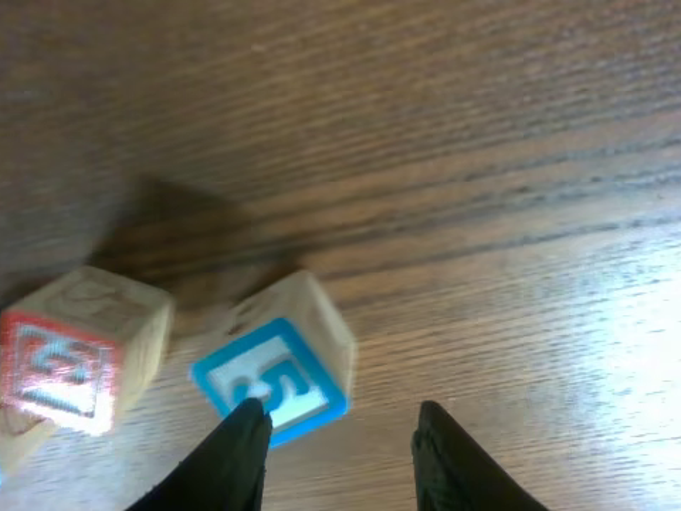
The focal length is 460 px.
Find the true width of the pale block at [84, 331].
43 millimetres.
